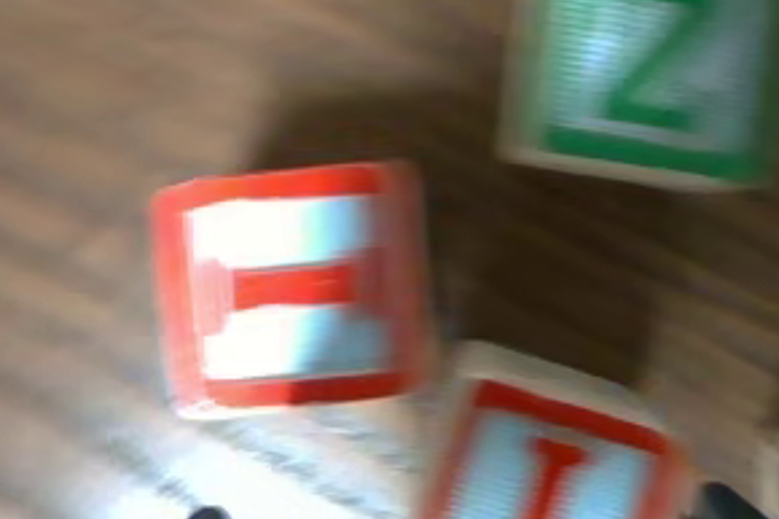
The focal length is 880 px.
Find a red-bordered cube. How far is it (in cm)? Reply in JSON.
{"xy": [294, 289], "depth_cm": 10.9}
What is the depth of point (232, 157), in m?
0.139
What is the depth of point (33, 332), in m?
0.141
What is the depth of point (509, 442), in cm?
11.0
